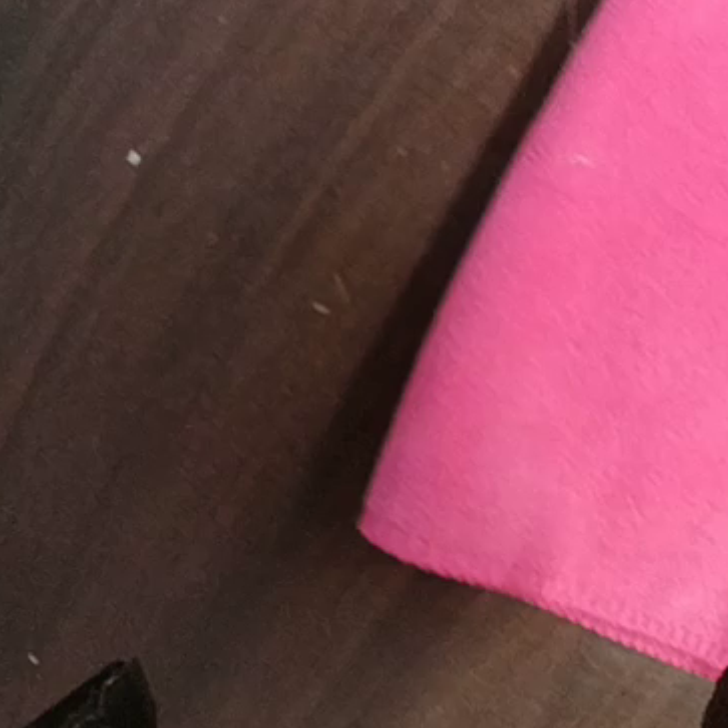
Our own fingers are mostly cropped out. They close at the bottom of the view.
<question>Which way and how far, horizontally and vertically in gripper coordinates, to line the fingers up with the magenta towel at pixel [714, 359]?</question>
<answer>right by 0.059 meters / up by 0.033 meters</answer>
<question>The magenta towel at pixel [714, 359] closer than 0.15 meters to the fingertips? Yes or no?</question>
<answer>yes</answer>
